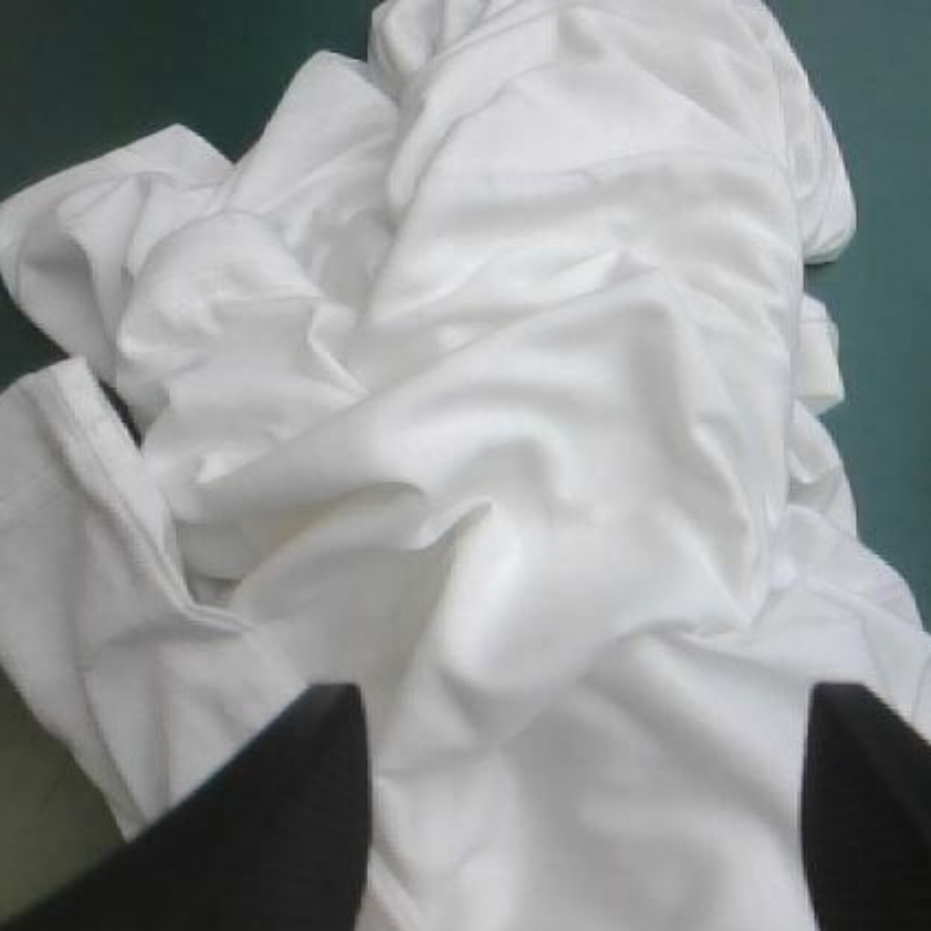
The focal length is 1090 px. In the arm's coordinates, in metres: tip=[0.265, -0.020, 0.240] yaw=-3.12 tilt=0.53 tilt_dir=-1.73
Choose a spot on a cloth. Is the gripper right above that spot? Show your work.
Cloth: at (469, 362)
Spot straight below the gripper: (540, 710)
Error right in the picture ≈ -0.014 m
Error up in the picture ≈ 0.072 m
Picture right, in the arm's axes = (cos(yaw), sin(yaw)) = (cos(-3.12), sin(-3.12)) = (-1.000, -0.022)
Picture up, in the arm's axes = (-sin(yaw), cos(yaw)) = (0.022, -1.000)
Move = error right × picture right + error up × picture up = -0.014 × (-1.000, -0.022) + 0.072 × (0.022, -1.000) = (0.016, -0.072) m
Target = tip + move = (0.265, -0.020) + (0.016, -0.072) = (0.281, -0.092) m
Distance to move = √(0.016² + (-0.072)²) = 0.074 m
Lined up (within 0.02 m)? 0.074 ≥ 0.02, so no
